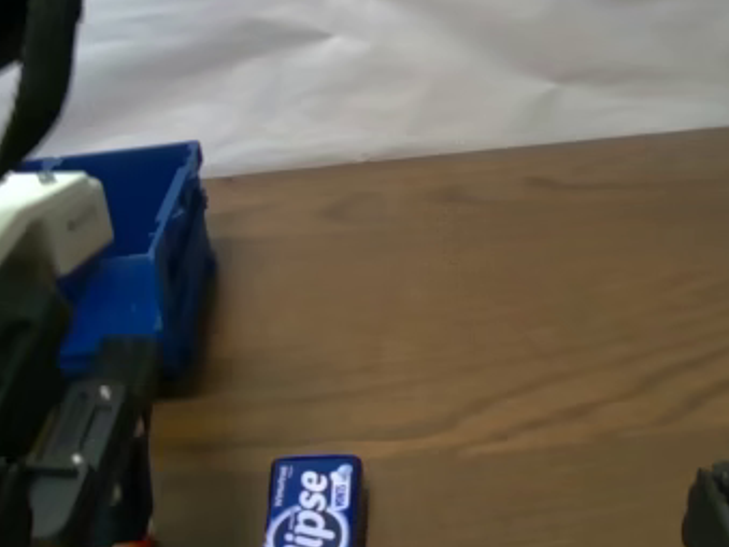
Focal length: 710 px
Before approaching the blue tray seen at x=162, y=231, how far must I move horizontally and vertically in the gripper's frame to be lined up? 11.1 cm left, 9.4 cm down.
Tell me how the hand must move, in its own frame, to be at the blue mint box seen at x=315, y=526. 2.2 cm left, 14.6 cm down, 11.1 cm forward.
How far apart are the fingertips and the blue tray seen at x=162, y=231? Roughly 29.2 cm.
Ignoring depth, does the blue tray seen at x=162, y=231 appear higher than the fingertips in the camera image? Yep.
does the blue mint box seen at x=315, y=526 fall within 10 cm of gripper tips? Nope.
